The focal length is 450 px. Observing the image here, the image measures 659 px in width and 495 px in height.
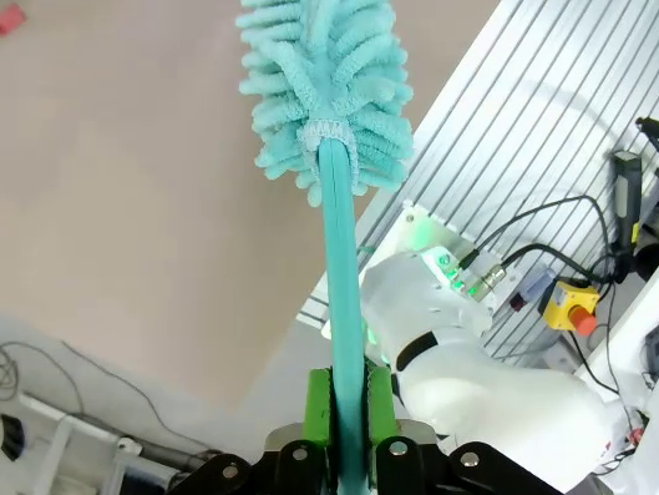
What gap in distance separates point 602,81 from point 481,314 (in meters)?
0.400

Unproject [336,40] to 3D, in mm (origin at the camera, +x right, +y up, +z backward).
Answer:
(3, 70, -143)

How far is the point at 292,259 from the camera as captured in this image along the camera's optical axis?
0.475m

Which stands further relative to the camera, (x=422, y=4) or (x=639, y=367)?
(x=639, y=367)

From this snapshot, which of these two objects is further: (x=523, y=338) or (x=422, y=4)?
(x=523, y=338)

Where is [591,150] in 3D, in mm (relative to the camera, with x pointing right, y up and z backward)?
(403, 153, -608)

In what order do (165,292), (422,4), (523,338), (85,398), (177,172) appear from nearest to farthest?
(422,4), (177,172), (165,292), (523,338), (85,398)

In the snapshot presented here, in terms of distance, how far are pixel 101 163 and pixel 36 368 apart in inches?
61.90

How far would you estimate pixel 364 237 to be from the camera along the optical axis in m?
0.629

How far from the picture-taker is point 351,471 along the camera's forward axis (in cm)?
12.6

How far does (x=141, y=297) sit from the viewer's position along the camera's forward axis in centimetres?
47.4

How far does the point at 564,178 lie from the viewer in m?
0.623

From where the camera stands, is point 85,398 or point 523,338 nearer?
point 523,338

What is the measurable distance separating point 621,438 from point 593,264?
0.340 meters

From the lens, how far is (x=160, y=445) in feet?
5.664

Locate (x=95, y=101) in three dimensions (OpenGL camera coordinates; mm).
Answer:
(-222, 141, -378)

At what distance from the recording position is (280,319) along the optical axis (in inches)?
19.92

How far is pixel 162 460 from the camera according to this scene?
5.812ft

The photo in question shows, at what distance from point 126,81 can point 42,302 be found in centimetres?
28.0

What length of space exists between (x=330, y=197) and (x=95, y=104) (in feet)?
1.141

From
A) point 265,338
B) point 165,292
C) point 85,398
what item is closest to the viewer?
point 165,292

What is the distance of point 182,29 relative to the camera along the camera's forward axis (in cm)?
36.1

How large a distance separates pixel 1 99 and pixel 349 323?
44.2 centimetres
